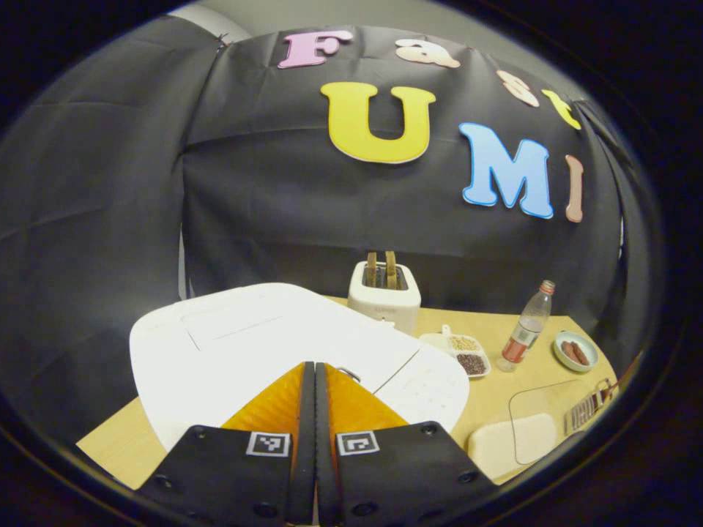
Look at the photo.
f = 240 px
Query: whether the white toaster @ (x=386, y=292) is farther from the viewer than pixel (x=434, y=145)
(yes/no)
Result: no
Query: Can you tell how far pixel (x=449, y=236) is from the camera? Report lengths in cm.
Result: Close to 65.5 cm.
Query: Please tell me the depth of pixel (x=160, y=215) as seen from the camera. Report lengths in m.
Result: The depth is 0.589 m.
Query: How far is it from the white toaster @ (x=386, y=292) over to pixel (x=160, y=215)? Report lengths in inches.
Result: Around 30.3 in, point to point.
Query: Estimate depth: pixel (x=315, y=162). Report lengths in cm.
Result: It's about 62.5 cm away.
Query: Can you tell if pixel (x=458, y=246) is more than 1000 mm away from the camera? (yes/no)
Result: no
